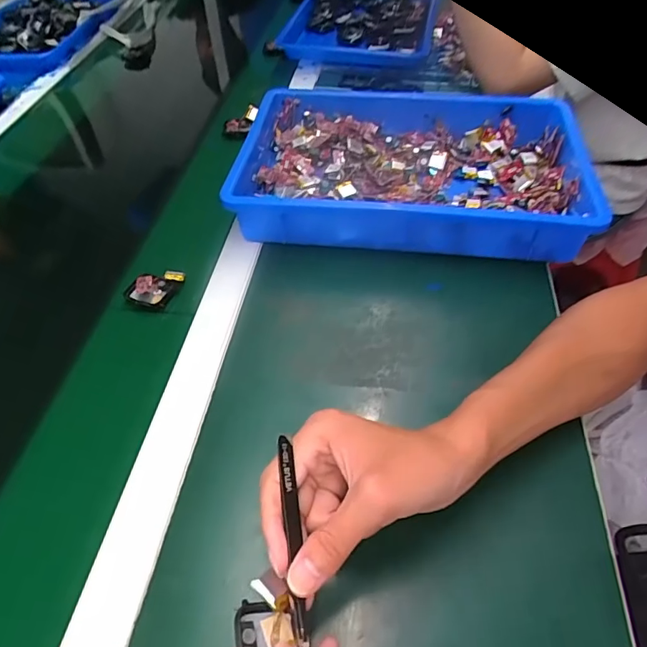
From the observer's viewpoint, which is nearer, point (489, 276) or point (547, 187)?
point (489, 276)

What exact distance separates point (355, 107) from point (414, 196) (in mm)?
165

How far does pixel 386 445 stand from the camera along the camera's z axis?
0.294 meters

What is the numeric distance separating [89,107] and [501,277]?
2.229m

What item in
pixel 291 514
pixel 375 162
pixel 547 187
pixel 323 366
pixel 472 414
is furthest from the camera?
pixel 375 162

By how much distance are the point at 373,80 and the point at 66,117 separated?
5.396ft

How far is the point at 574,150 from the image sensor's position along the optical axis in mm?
554

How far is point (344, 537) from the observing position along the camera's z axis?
26.3 centimetres

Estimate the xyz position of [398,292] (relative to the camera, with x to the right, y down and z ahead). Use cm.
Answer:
(7.6, -3.1, 50.2)

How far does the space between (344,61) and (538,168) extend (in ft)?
1.240

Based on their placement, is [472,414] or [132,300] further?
[132,300]

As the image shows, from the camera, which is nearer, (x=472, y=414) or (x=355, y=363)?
(x=472, y=414)

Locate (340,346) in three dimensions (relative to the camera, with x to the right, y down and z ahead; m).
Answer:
(0.015, 0.020, 0.440)

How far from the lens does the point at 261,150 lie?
0.617 metres

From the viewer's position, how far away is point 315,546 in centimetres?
26.7

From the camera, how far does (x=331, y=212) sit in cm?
48.2

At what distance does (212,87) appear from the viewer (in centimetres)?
199.3

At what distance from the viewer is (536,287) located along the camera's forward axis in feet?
1.563

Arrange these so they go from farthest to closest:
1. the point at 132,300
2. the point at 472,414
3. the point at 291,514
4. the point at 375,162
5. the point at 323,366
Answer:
the point at 375,162
the point at 132,300
the point at 323,366
the point at 472,414
the point at 291,514

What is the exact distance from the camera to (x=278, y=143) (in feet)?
2.052

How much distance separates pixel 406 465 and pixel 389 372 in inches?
5.85

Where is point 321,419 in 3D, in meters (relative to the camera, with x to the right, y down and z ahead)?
(-0.001, 0.059, 0.303)

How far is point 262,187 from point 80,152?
6.223 feet
